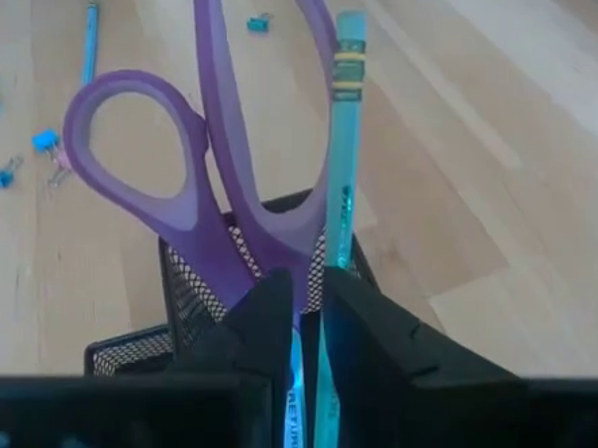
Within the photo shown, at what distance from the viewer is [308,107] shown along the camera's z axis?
295 mm

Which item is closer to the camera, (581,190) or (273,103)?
(581,190)

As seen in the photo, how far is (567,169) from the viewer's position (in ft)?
0.838

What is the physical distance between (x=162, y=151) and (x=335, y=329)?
22.0 centimetres

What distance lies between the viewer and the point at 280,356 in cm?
6.8

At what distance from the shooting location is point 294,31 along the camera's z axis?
0.343 metres

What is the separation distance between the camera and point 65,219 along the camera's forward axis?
0.252m

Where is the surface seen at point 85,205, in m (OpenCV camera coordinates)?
(-0.129, -0.011, 0.257)

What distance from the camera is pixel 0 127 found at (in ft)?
0.986

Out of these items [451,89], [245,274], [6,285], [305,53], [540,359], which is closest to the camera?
[245,274]

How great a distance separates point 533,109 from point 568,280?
11.9cm

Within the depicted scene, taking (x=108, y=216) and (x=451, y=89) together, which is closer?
(x=108, y=216)

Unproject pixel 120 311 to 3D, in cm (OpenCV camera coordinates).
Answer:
(-9.1, 4.4, 21.8)

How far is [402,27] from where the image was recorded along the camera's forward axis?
337 millimetres

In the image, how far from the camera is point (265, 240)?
0.388ft

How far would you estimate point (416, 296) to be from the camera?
0.217 metres

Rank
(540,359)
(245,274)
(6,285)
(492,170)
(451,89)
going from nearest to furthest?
(245,274), (540,359), (6,285), (492,170), (451,89)

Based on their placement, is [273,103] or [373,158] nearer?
[373,158]

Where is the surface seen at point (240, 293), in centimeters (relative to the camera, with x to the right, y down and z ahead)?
(-1.6, 1.9, 12.3)

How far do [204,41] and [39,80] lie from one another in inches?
11.55

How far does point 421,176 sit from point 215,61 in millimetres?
176

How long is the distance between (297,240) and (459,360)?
0.061 metres

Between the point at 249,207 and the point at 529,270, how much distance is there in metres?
0.167
